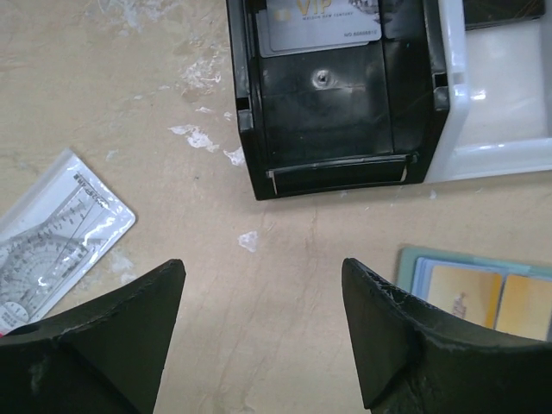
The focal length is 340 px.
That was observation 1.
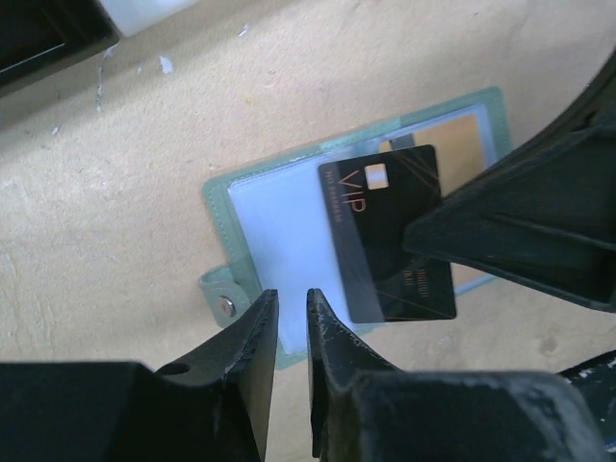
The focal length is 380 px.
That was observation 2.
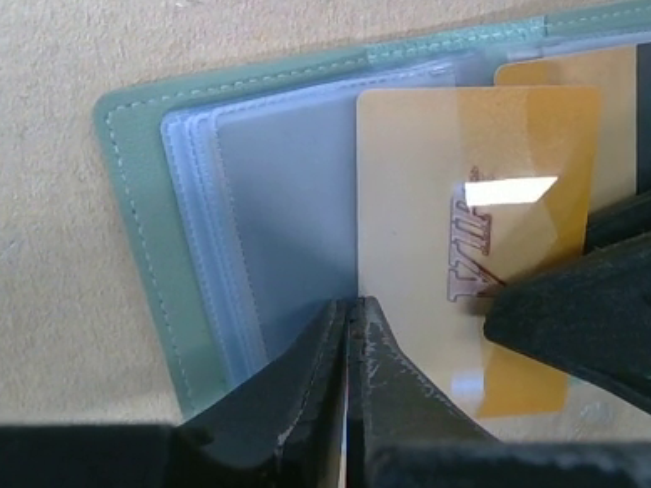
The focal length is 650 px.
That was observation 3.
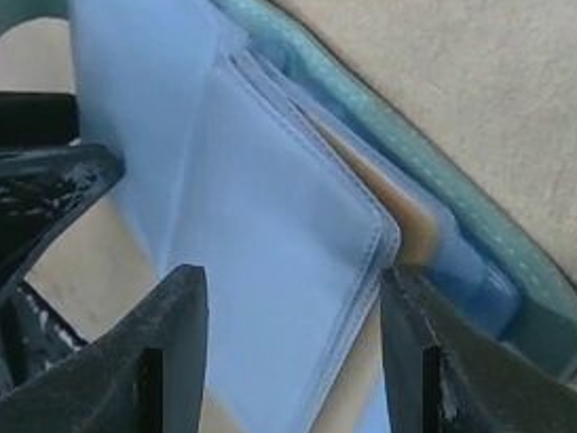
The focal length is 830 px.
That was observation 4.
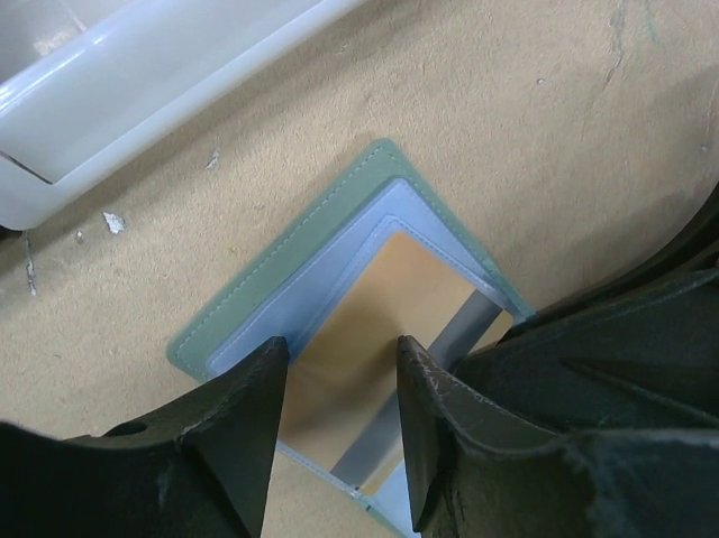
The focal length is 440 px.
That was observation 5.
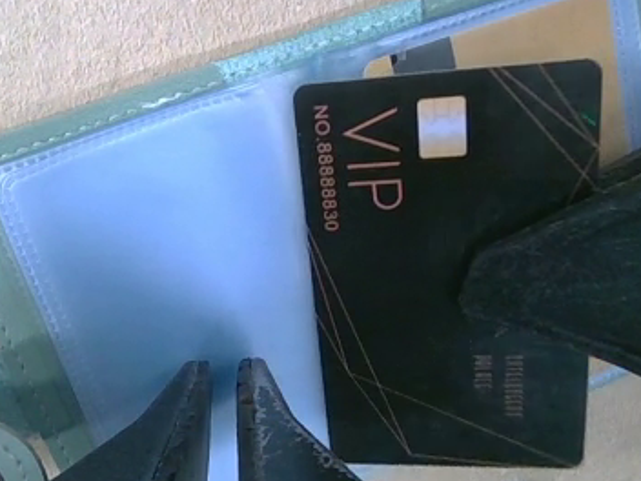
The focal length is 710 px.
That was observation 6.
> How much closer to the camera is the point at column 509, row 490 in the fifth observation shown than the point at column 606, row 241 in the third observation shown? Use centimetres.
10.3cm
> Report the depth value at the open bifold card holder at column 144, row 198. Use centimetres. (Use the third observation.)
approx. 14.5cm
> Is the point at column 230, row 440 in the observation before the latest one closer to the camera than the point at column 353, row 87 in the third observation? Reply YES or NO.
YES
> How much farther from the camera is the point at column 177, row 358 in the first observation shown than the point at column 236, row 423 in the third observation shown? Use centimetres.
19.9cm
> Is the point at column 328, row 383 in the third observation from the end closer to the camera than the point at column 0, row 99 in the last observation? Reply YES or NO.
NO
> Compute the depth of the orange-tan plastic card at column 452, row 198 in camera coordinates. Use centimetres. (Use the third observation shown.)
approx. 14.7cm
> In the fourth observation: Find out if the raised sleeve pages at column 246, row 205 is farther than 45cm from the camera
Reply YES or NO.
NO
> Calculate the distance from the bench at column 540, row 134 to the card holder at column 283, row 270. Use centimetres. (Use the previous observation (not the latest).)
approx. 10.6cm
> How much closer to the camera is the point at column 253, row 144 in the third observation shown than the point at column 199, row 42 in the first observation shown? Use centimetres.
12.5cm
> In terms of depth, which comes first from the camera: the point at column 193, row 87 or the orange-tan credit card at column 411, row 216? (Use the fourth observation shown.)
the orange-tan credit card at column 411, row 216
